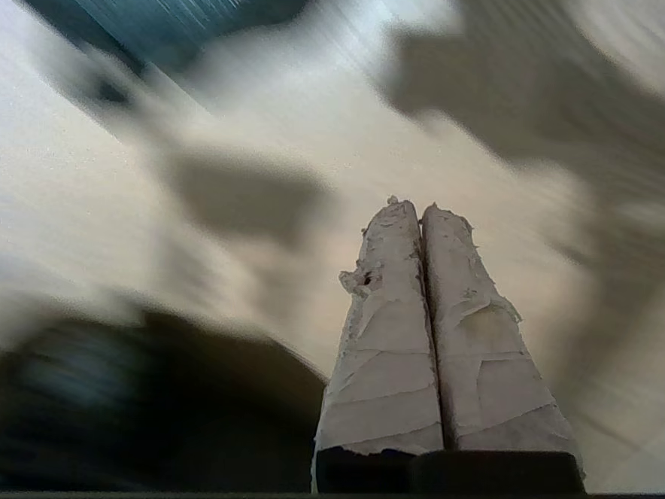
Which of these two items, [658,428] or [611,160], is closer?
[611,160]

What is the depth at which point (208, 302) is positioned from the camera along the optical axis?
0.498m

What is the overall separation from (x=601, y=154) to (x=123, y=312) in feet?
1.548

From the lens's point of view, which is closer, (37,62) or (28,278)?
(37,62)

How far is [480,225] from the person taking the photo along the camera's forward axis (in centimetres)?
41.0

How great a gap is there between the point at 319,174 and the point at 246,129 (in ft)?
0.218

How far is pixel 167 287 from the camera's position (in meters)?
0.489

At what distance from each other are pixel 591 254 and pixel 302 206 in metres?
0.263

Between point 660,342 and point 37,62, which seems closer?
point 37,62

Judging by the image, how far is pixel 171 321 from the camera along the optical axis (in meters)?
0.518

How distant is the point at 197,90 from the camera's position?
0.368m

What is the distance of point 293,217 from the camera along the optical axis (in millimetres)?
426

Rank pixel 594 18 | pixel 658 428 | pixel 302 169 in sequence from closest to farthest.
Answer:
pixel 594 18, pixel 302 169, pixel 658 428

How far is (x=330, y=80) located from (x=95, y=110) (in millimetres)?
183

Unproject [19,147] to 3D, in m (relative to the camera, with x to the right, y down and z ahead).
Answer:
(-0.250, -0.082, 0.411)

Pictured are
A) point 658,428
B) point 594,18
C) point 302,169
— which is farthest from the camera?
point 658,428

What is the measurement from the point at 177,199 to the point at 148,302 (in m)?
0.133

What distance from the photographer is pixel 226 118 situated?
37.8 centimetres

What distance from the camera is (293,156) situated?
391mm

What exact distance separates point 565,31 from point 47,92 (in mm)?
377

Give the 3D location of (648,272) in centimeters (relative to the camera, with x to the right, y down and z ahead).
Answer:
(29.4, 2.1, 42.5)

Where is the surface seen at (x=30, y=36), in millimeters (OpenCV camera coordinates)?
(-210, -149, 358)

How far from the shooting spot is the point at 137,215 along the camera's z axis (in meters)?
0.441
